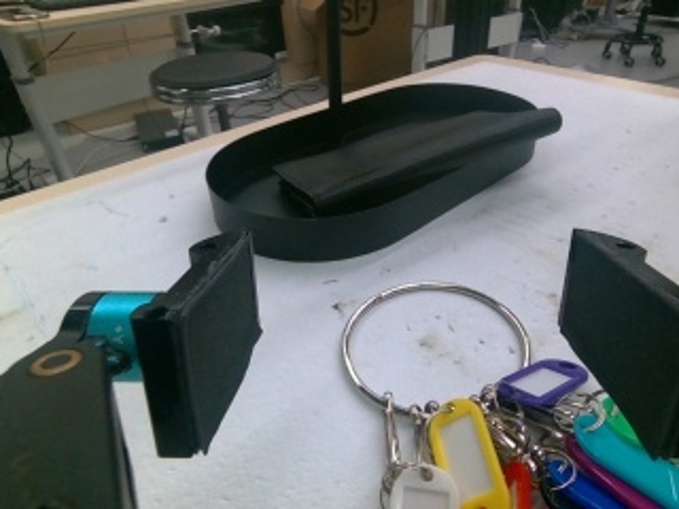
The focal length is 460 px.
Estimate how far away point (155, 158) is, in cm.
43.8
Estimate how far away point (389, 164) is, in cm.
28.7
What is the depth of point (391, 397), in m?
0.189
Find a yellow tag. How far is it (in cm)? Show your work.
Location: (463, 452)
Endpoints: (442, 467), (494, 449)
Apparent span = √((494 - 442)² + (467 - 449)²) = 55 px
Actual span ≈ 1.9 cm
Depth = focal length × actual span / apparent span = 460 × 1.9 / 55 = 15.9 cm
